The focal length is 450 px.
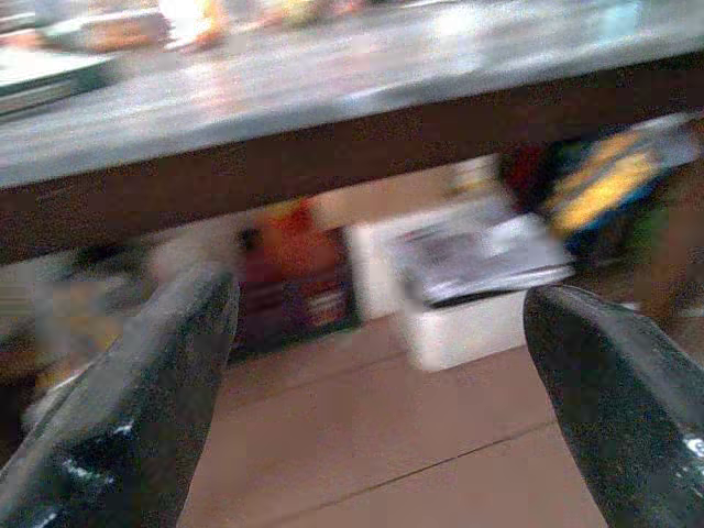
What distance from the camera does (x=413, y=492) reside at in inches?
31.62

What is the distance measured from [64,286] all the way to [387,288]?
66.0 cm

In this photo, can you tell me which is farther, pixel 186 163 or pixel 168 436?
pixel 186 163

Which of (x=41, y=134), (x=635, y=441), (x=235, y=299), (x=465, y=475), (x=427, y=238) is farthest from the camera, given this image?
(x=427, y=238)

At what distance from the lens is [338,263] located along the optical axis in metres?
1.036

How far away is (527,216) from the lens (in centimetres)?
92.9

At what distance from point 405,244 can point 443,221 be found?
11.6cm

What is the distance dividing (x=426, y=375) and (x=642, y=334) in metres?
0.945

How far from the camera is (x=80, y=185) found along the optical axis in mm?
358

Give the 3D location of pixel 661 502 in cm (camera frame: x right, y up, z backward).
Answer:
(4.2, -3.3, -6.2)

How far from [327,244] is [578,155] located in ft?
2.081

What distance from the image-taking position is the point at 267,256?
3.247 ft

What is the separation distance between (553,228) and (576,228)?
50 millimetres

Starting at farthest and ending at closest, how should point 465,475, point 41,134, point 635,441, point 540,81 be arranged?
point 465,475
point 540,81
point 41,134
point 635,441

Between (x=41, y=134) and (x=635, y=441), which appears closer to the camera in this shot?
(x=635, y=441)

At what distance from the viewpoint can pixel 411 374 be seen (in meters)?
0.987

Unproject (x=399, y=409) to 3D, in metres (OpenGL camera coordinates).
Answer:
(0.090, -0.301, -0.922)

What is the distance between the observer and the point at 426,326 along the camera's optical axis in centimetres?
89.3

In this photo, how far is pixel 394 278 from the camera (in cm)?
104.6

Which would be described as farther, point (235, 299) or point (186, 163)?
point (186, 163)

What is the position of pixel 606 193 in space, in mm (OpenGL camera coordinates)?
(512, 146, -908)

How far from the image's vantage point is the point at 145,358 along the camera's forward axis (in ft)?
0.212

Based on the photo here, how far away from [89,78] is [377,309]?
2.611ft
